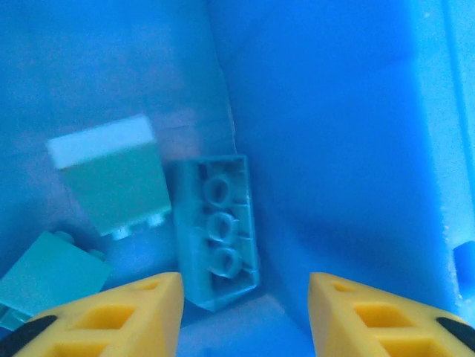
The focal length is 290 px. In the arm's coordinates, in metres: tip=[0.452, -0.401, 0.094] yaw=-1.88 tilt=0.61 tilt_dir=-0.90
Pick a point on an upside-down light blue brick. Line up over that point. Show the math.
Upside-down light blue brick: at (217, 230)
Going straight down, the gripper lands at: (212, 260)
Gap right in the image ≈ 0.002 m
Gap up in the image ≈ 0.013 m
Image right, in the arm's axes = (cos(yaw), sin(yaw)) = (cos(-1.88), sin(-1.88)) = (-0.304, -0.953)
Image up, in the arm's axes = (-sin(yaw), cos(yaw)) = (0.953, -0.304)
Move = gap right × image right + gap up × image up = 0.002 × (-0.304, -0.953) + 0.013 × (0.953, -0.304) = (0.012, -0.006) m
Target = tip + move = (0.452, -0.401) + (0.012, -0.006) = (0.464, -0.407) m
Length of the move = √(0.012² + (-0.006)²) = 0.013 m
Lined up already (within 0.02 m)? 0.013 < 0.02, so yes
